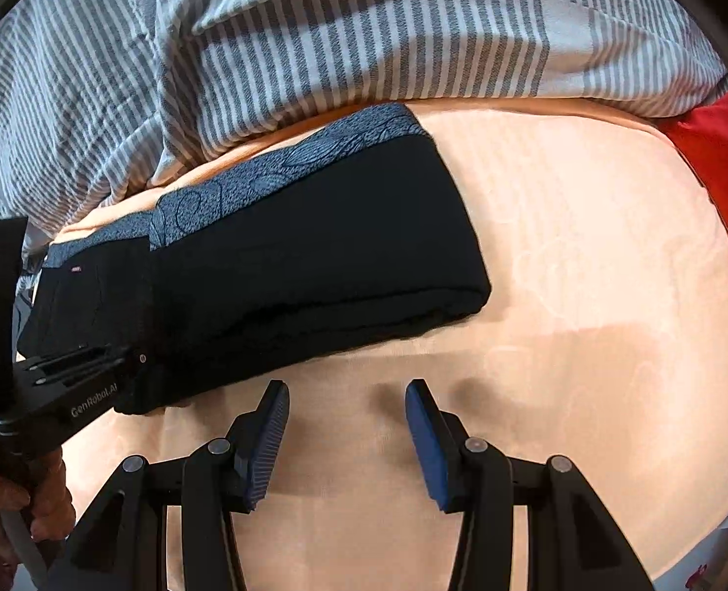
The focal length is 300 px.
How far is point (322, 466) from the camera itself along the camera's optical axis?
0.485ft

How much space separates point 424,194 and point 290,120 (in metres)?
0.177

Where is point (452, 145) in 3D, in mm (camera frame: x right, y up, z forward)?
(72, 121, 216)

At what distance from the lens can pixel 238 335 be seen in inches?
6.48

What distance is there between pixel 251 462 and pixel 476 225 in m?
0.182

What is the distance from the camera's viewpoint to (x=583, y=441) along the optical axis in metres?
0.124

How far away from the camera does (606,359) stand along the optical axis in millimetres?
136

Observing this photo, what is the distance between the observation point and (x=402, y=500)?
13.4cm

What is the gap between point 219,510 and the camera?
0.161 feet

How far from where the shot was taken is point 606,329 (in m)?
0.142

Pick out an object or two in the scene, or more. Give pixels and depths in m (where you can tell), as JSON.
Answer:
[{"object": "grey-and-white striped blanket", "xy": [353, 40]}, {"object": "pants", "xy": [304, 252], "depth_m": 0.160}, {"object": "orange bed sheet", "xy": [575, 271], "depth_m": 0.159}]

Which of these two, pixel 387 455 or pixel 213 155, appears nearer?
pixel 387 455

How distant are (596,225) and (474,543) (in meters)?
0.219

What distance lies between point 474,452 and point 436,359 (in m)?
0.089

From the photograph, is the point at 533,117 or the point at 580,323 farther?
the point at 533,117

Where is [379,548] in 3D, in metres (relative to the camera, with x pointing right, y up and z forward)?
(0.011, -0.142, 0.126)

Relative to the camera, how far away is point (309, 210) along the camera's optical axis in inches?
6.64
